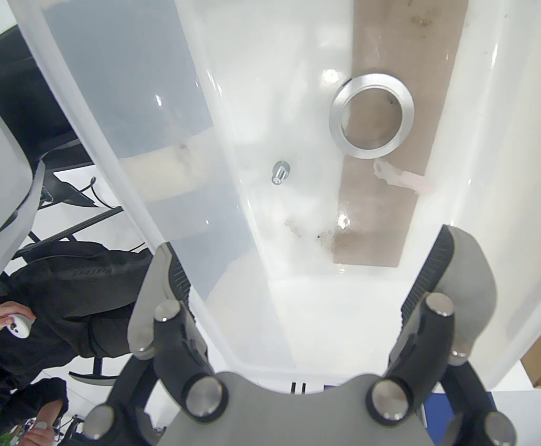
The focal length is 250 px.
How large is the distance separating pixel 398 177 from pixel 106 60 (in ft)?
0.591

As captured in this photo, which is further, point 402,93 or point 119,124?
point 402,93

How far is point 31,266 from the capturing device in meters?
0.816

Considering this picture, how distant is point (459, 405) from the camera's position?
0.219 ft

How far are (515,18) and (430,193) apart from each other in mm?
110

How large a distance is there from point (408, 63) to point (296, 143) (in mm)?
81

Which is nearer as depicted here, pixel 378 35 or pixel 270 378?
pixel 378 35

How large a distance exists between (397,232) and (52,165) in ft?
2.657

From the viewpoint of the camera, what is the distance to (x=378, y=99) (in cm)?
14.9

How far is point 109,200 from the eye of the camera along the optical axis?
731mm

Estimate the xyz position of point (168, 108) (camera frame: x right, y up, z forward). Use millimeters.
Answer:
(-52, 61, 134)

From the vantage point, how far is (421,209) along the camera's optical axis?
189 mm

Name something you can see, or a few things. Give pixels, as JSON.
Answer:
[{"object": "ring", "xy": [372, 115]}, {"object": "clear tub", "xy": [107, 119]}]

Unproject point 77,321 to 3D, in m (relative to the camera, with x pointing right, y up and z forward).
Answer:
(-0.635, -0.323, 0.840)

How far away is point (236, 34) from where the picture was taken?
14.5 centimetres

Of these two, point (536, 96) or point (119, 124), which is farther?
point (536, 96)

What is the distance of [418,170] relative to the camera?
0.172 m

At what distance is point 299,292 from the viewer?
0.278 metres
